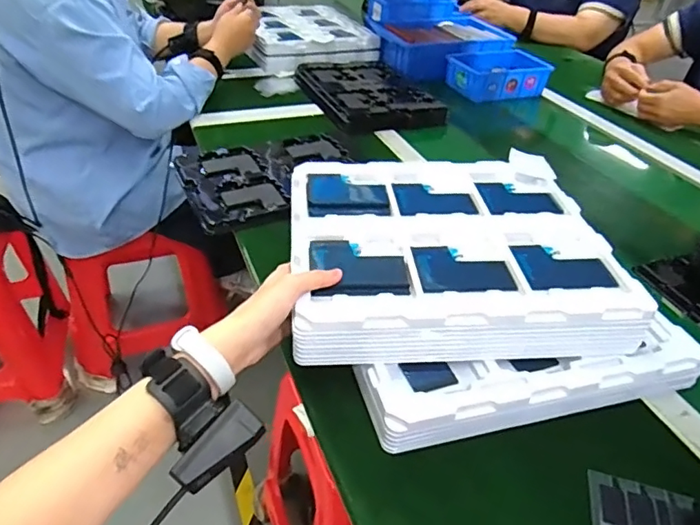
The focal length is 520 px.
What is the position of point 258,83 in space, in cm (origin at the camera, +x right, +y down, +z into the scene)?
(-20.9, -40.9, 119.5)

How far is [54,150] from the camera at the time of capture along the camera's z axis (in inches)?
40.20

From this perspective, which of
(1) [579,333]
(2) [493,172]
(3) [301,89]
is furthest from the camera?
(3) [301,89]

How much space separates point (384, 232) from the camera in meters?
0.557

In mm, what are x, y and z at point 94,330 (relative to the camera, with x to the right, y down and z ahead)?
(-640, 170, 1317)

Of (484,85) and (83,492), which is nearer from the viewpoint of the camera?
(83,492)

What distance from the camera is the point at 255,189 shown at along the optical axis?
2.526 feet

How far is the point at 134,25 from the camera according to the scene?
3.944ft

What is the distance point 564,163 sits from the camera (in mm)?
1941

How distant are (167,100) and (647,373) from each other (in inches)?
33.39

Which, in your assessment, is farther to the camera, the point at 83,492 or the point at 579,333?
the point at 579,333

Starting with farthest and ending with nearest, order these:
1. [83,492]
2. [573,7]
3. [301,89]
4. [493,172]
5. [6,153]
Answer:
1. [573,7]
2. [301,89]
3. [6,153]
4. [493,172]
5. [83,492]

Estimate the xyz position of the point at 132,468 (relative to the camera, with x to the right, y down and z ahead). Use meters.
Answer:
(-0.152, 0.144, 0.368)

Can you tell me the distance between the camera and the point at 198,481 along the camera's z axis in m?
0.387

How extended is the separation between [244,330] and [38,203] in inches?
32.73

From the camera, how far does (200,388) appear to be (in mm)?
401

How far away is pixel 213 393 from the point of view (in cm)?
41.5

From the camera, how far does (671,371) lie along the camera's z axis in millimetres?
498

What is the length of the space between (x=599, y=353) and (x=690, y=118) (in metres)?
0.818

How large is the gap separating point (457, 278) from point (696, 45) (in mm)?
1259

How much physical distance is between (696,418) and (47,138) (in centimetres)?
109.6

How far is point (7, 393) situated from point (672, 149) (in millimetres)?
1552
